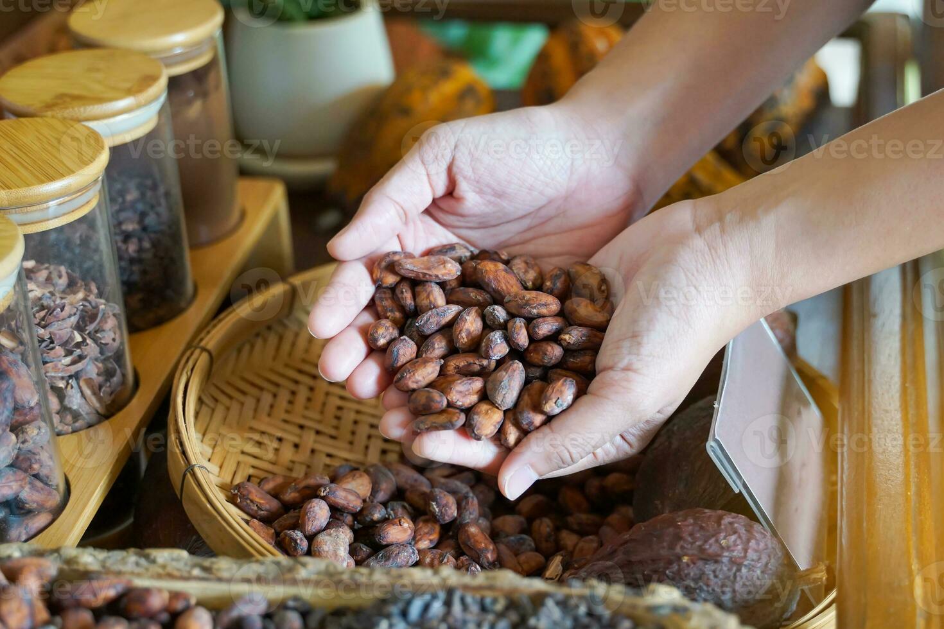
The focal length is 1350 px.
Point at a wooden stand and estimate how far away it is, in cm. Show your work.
Pixel: (168, 347)
Edge pixels: (40, 545), (284, 189)
Apparent span = √((284 − 40)² + (545 − 189)²) = 432 px
Real span ≈ 23.0 cm
Depth = focal length × real span / apparent span = 1350 × 23.0 / 432 = 71.9 cm
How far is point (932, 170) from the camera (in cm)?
59.9
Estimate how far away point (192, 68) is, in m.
0.750
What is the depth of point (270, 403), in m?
0.727
